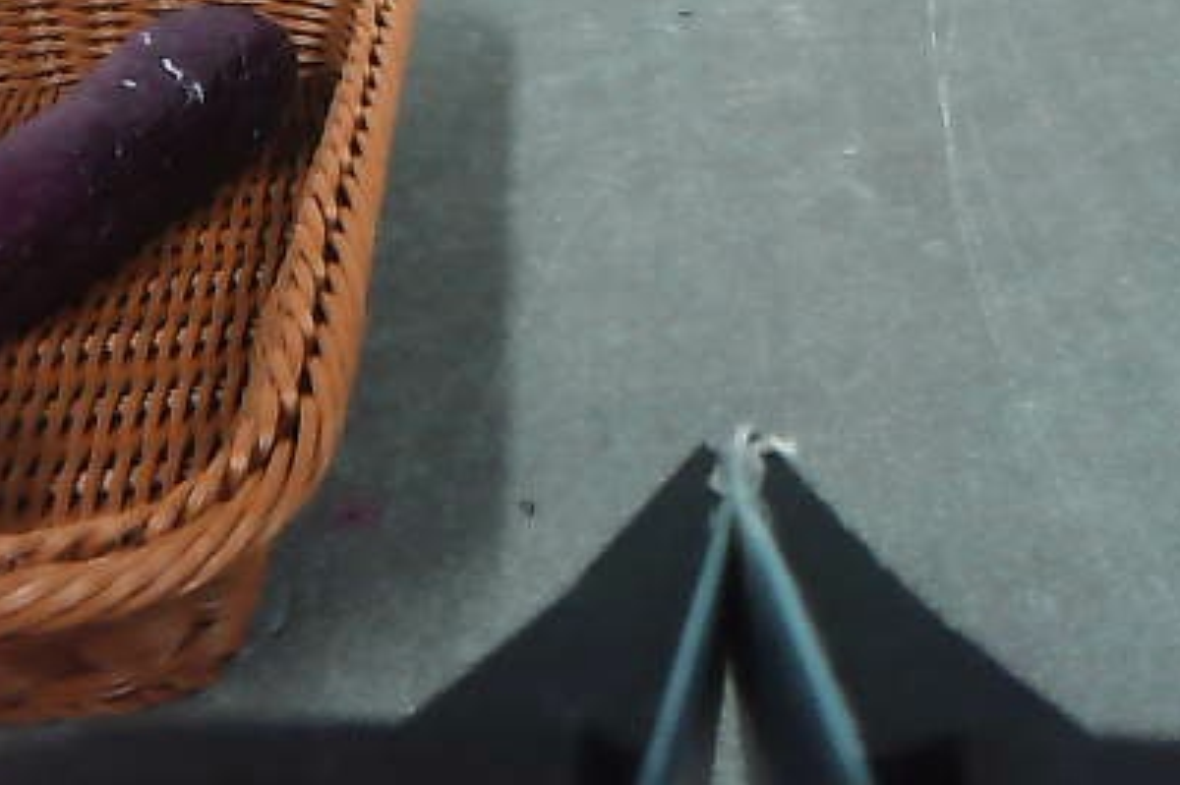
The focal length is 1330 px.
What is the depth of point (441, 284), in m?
0.36
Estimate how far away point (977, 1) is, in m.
0.51
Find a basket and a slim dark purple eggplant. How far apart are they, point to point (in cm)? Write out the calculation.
Basket: pixel (146, 441), depth ≈ 28.7 cm
Slim dark purple eggplant: pixel (172, 116), depth ≈ 33.4 cm
Difference in the image plane ≈ 7.5 cm
Depth difference = 33.4 − 28.7 = 4.7 cm
Distance = √(difference in the image plane² + depth difference²) = √(7.5² + 4.7²) = 8.9 cm
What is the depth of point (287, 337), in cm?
23.2
